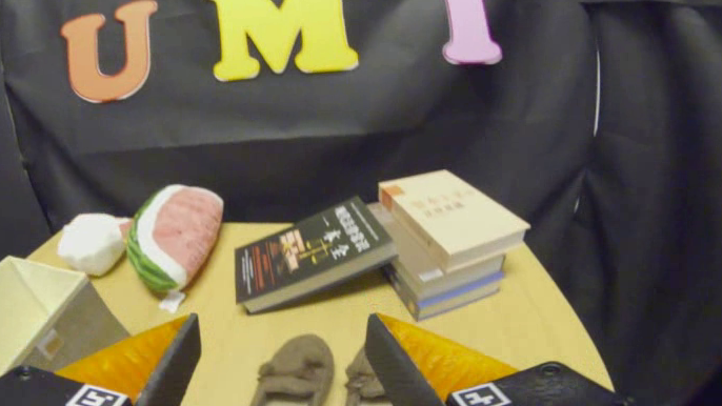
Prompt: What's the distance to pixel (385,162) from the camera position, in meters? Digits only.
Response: 0.852

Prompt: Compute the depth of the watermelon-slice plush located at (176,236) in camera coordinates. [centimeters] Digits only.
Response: 52.3

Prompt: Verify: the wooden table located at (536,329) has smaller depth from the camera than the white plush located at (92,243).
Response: yep

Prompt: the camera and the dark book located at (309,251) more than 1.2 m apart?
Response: nope

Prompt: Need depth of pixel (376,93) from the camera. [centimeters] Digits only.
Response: 76.9

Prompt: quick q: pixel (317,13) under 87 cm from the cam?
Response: yep

